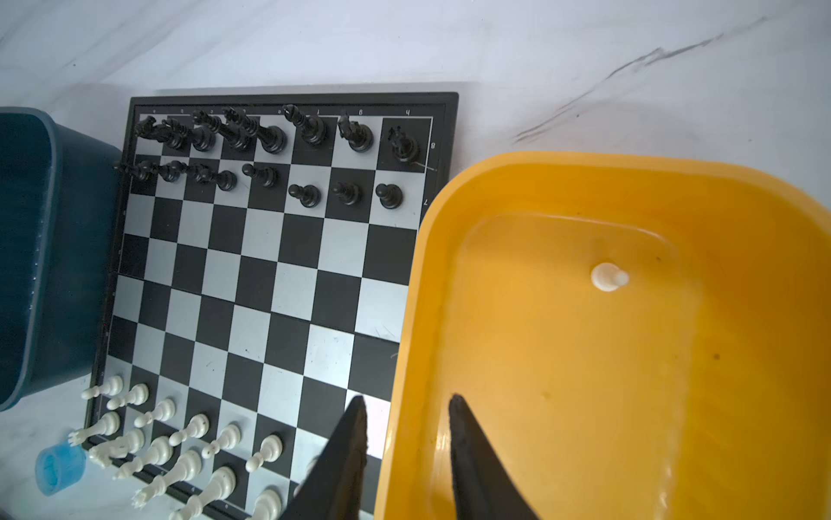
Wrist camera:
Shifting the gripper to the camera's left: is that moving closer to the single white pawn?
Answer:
No
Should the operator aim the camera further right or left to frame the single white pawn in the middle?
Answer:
Right
